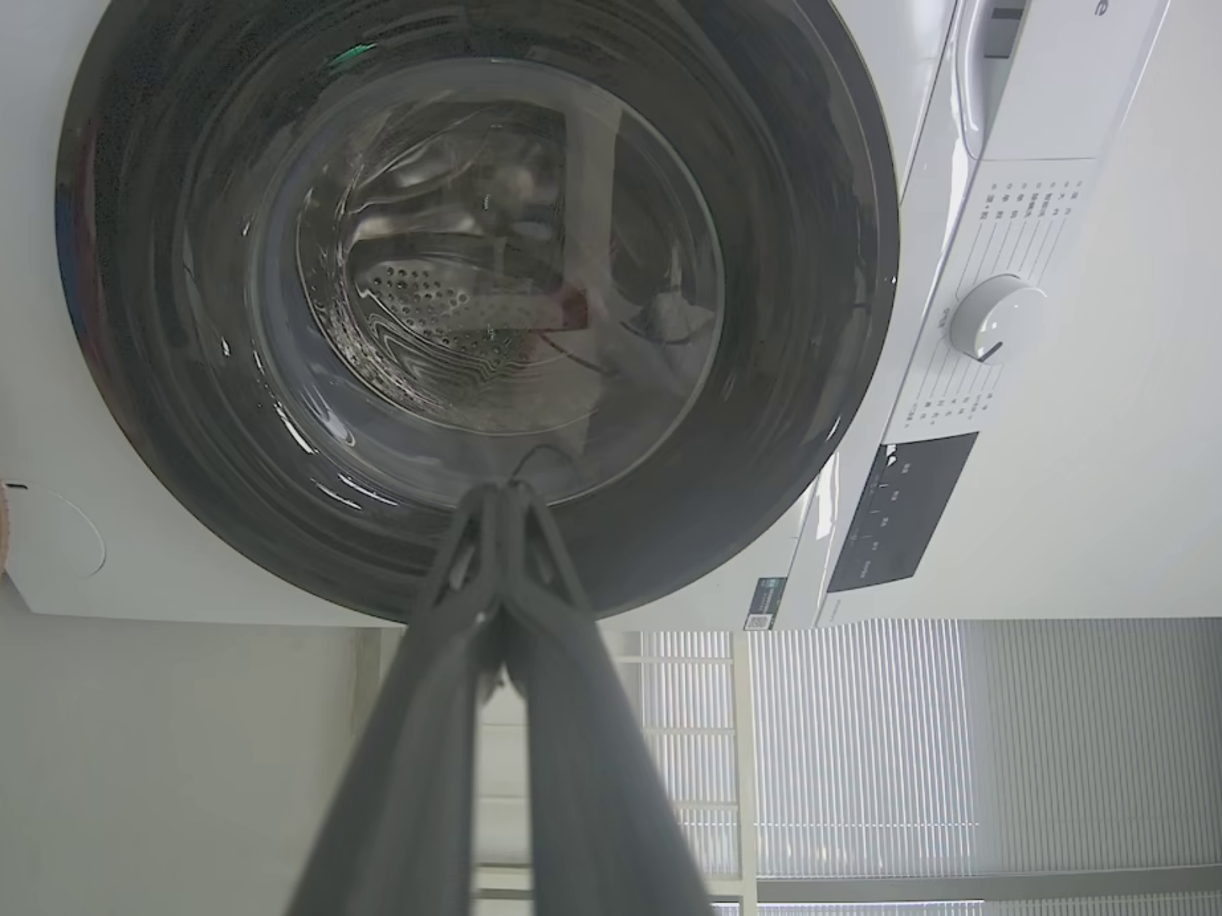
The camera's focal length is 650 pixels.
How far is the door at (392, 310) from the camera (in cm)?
38.7
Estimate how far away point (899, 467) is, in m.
0.49
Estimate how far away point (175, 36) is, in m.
0.31
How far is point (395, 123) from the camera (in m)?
0.39
